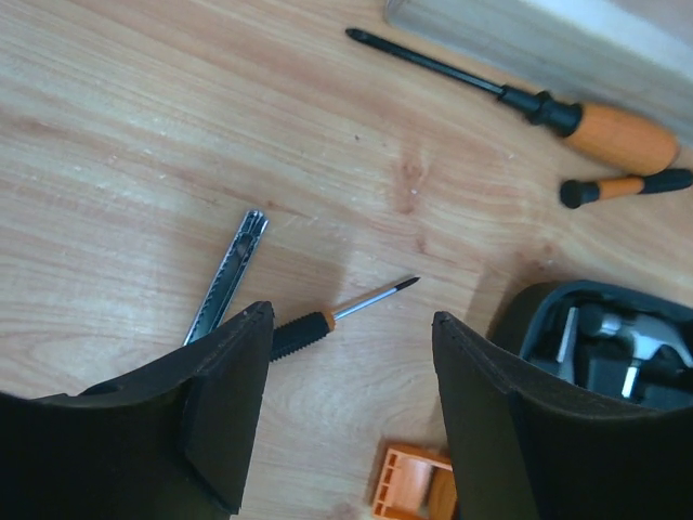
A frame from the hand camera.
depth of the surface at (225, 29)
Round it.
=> 18 centimeters
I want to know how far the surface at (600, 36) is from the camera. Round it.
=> 17 centimeters
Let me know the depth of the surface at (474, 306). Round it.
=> 22 centimeters
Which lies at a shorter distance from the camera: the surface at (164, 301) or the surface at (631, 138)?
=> the surface at (164, 301)
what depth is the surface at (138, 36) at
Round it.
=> 17 centimeters
